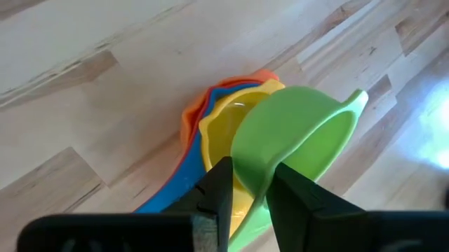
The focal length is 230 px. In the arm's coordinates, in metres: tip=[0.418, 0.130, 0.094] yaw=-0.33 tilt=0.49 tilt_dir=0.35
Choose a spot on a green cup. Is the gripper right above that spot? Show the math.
Green cup: pixel (295, 130)
Where the gripper would land: (250, 165)
Gap right in the image ≈ 0.011 m
Gap up in the image ≈ 0.017 m
Image right, in the arm's axes = (cos(yaw), sin(yaw)) = (cos(-0.33), sin(-0.33)) = (0.946, -0.324)
Image up, in the arm's axes = (-sin(yaw), cos(yaw)) = (0.324, 0.946)
Move = gap right · image right + gap up · image up = 0.011 · (0.946, -0.324) + 0.017 · (0.324, 0.946) = (0.016, 0.013) m
New position = tip + move = (0.418, 0.130) + (0.016, 0.013) = (0.434, 0.143) m
Distance to move = √(0.016² + 0.013²) = 0.021 m
Lined up (within 0.02 m)? 0.021 ≥ 0.02, so no
